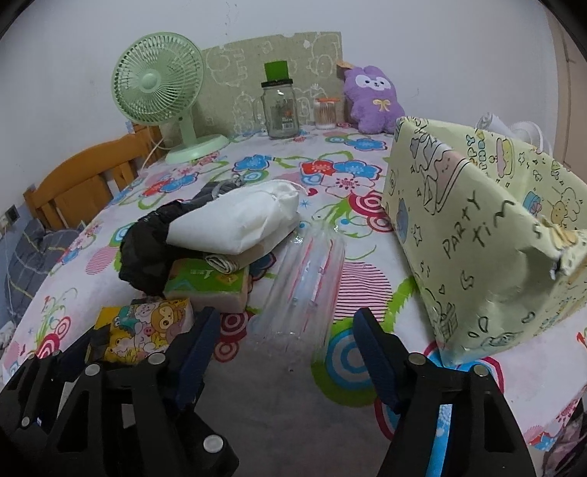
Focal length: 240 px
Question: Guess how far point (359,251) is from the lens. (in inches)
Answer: 7.5 in.

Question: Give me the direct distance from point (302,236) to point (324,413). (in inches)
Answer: 5.7 in.

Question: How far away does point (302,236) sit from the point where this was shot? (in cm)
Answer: 21.0 cm.

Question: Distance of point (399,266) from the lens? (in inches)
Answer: 6.7 in.

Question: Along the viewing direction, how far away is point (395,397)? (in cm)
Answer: 5.9 cm.

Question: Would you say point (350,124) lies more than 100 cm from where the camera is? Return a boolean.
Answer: False

